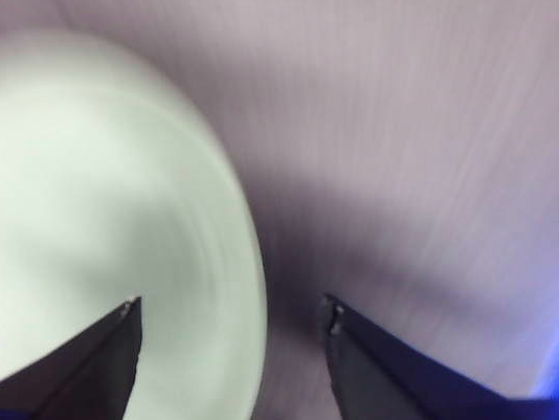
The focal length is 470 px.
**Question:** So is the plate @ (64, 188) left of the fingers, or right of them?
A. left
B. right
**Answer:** A. left

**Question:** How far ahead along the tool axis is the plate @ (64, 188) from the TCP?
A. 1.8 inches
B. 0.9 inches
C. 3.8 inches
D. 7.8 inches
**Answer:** C. 3.8 inches

